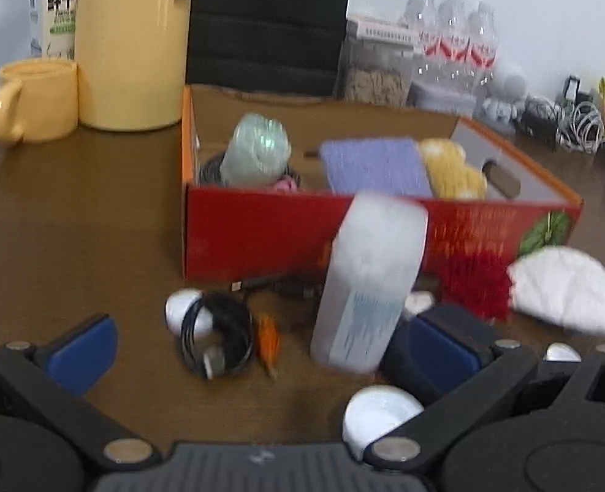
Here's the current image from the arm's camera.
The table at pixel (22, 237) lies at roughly 0.30 m from the camera.
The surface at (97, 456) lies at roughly 0.06 m from the camera.
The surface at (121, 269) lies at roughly 0.30 m from the camera.
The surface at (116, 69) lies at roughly 0.45 m from the camera.
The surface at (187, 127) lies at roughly 0.33 m from the camera.
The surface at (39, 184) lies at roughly 0.37 m from the camera.
